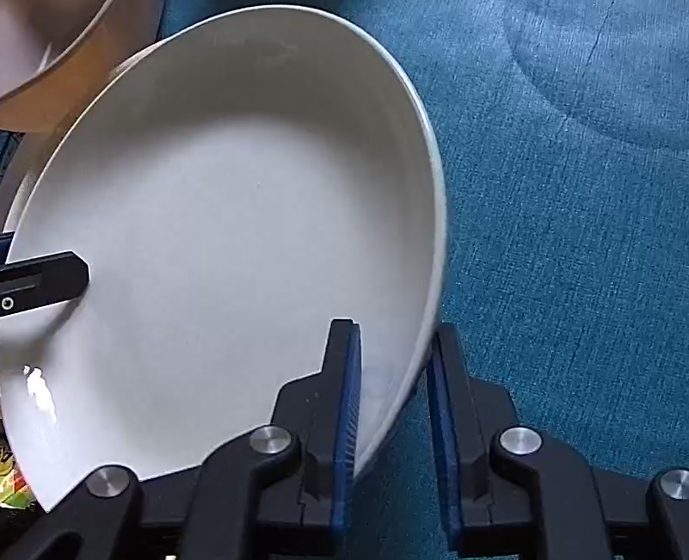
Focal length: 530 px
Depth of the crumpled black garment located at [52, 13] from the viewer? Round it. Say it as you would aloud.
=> Not in view
Find the blue cloth and give the pixel.
=> [687, 220]
